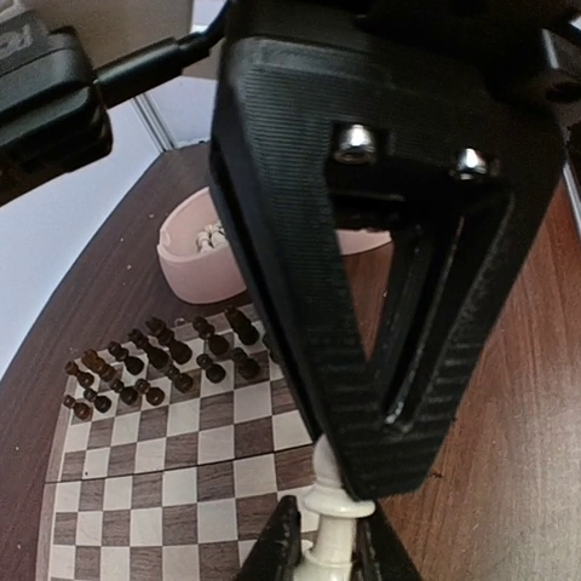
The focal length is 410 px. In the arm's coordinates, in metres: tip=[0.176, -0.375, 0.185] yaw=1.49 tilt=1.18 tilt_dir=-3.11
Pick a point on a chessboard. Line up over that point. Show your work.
Chessboard: pixel (165, 490)
Going straight down, the gripper lands at: (330, 513)
Offset right in the picture ≈ -0.170 m
Offset up in the picture ≈ 0.050 m
Picture right, in the arm's axes = (cos(yaw), sin(yaw)) = (cos(1.49), sin(1.49)) = (0.081, 0.997)
Picture up, in the arm's axes = (-sin(yaw), cos(yaw)) = (-0.997, 0.081)
Move = offset right · picture right + offset up · picture up = -0.170 · (0.081, 0.997) + 0.050 · (-0.997, 0.081) = (-0.064, -0.165) m
Target = tip + move = (0.176, -0.375) + (-0.064, -0.165) = (0.112, -0.540) m
Length of the move = √((-0.064)² + (-0.165)²) = 0.177 m
Lined up before moving (within 0.02 m)? 0.177 ≥ 0.02, so no
